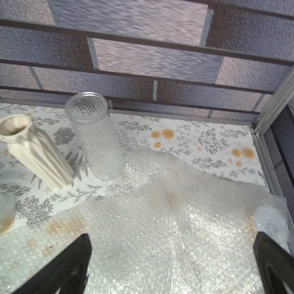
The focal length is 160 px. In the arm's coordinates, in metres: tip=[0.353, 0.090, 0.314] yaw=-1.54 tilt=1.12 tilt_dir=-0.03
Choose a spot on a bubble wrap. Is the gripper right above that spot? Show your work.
Bubble wrap: at (162, 241)
Spot straight below the gripper: (153, 271)
Offset right in the picture ≈ 0.017 m
Offset up in the picture ≈ 0.051 m
Picture right, in the arm's axes = (cos(yaw), sin(yaw)) = (cos(-1.54), sin(-1.54)) = (0.031, -1.000)
Picture up, in the arm's axes = (-sin(yaw), cos(yaw)) = (1.000, 0.031)
Move = offset right × picture right + offset up × picture up = 0.017 × (0.031, -1.000) + 0.051 × (1.000, 0.031) = (0.052, -0.015) m
Goal = tip + move = (0.353, 0.090) + (0.052, -0.015) = (0.405, 0.075) m
Length of the move = √(0.052² + (-0.015)²) = 0.054 m
Lined up (within 0.02 m)? 0.054 ≥ 0.02, so no
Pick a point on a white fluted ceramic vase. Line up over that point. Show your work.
White fluted ceramic vase: at (35, 152)
Spot straight below the gripper: (153, 271)
Offset right in the picture ≈ -0.224 m
Offset up in the picture ≈ 0.151 m
Picture right, in the arm's axes = (cos(yaw), sin(yaw)) = (cos(-1.54), sin(-1.54)) = (0.031, -1.000)
Picture up, in the arm's axes = (-sin(yaw), cos(yaw)) = (1.000, 0.031)
Move = offset right × picture right + offset up × picture up = -0.224 × (0.031, -1.000) + 0.151 × (1.000, 0.031) = (0.144, 0.229) m
Goal = tip + move = (0.353, 0.090) + (0.144, 0.229) = (0.497, 0.319) m
Length of the move = √(0.144² + 0.229²) = 0.271 m
Lined up before moving (within 0.02 m)? 0.271 ≥ 0.02, so no
